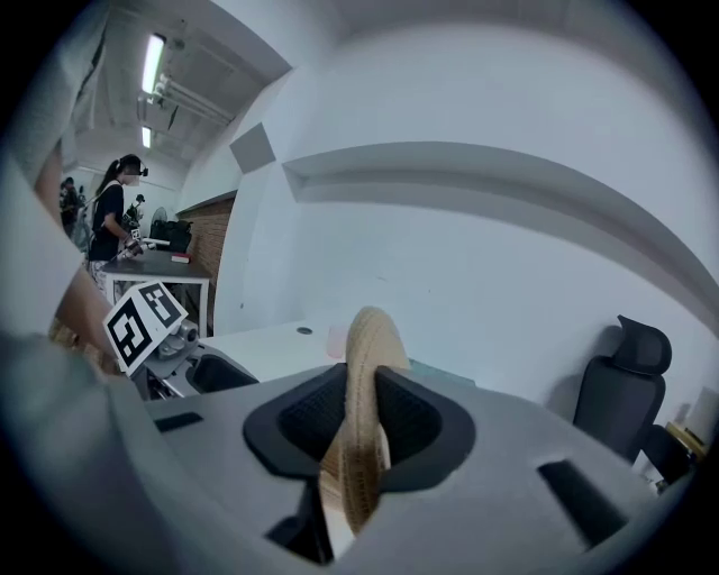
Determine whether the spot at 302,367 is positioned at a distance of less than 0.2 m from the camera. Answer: No.
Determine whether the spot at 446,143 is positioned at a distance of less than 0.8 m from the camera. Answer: Yes.
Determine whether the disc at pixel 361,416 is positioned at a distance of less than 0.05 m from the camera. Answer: No.
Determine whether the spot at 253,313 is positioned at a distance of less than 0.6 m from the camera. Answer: No.
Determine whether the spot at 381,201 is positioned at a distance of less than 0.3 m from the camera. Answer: No.
